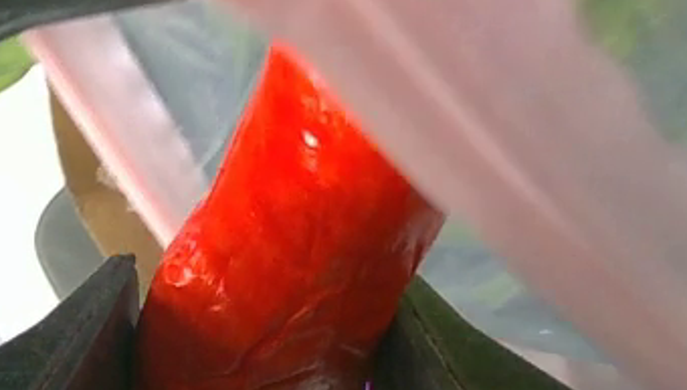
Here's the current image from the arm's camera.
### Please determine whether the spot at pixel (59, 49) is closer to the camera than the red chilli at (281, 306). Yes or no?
no

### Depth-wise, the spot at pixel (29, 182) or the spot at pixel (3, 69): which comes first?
the spot at pixel (3, 69)

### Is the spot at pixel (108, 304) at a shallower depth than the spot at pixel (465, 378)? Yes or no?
no

